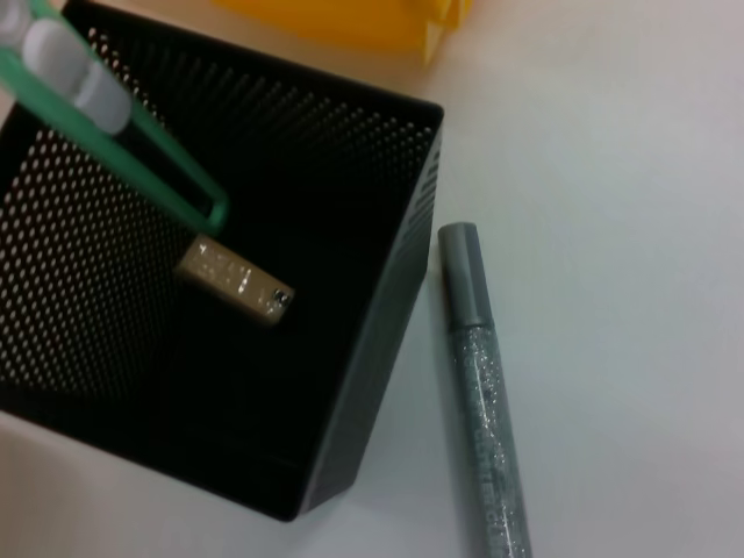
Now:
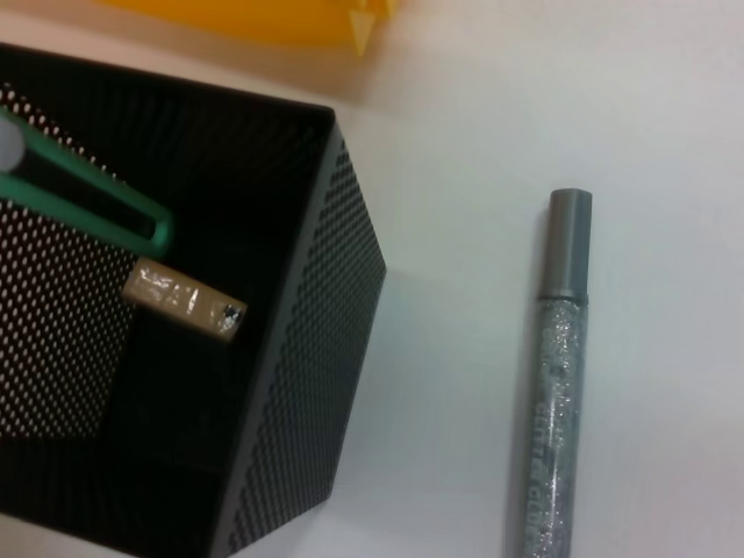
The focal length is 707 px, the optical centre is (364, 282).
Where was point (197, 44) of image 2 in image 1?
[262, 38]
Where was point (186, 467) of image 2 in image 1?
[217, 442]
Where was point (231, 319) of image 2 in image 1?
[279, 302]
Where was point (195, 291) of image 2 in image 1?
[248, 272]
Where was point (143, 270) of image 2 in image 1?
[202, 245]
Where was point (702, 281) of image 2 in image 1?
[727, 313]
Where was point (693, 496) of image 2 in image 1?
[703, 515]
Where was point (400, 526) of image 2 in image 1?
[420, 518]
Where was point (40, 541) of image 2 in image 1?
[65, 500]
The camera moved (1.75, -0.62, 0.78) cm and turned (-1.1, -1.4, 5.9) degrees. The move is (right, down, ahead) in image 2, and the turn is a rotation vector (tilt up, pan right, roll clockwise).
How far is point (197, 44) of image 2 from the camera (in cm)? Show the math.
In image 1: (262, 38)
Lens distortion: small
Corrected for the turn = (262, 38) rotated by (1.1, 1.4, -5.9) degrees = (254, 35)
Parallax in x = 254 − 197 = 57 px
Pixels from centre = 254 − 364 = -110 px
Depth = (focal length × move right − pixels from centre × move ahead) ÷ parallax = (707 × 1.75 − (-110) × 0.78) ÷ 57 = (1237.25 − (-85.8)) ÷ 57 = 1323.05 ÷ 57 = 23.2 cm
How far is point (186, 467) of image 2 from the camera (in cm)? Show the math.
In image 1: (217, 442)
Lens distortion: small
Corrected for the turn = (217, 442) rotated by (1.1, 1.4, -5.9) degrees = (252, 440)
Parallax in x = 252 − 186 = 66 px
Pixels from centre = 252 − 364 = -112 px
Depth = (focal length × move right − pixels from centre × move ahead) ÷ parallax = (707 × 1.75 − (-112) × 0.78) ÷ 66 = (1237.25 − (-87.36)) ÷ 66 = 1324.61 ÷ 66 = 20.1 cm
